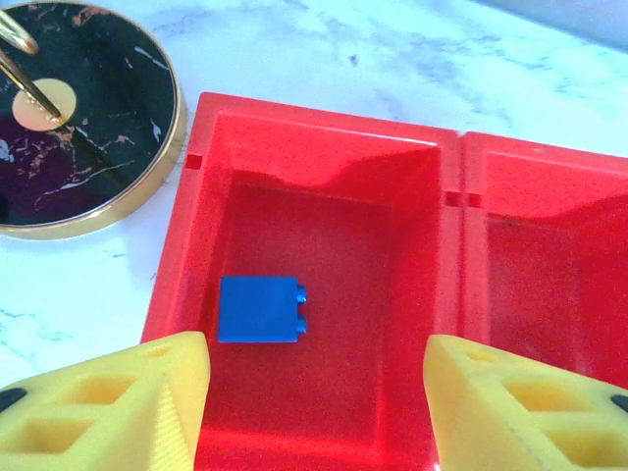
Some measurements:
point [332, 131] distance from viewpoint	17.3 cm
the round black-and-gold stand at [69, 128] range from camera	22.2 cm
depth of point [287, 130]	17.6 cm
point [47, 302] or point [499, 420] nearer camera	point [499, 420]
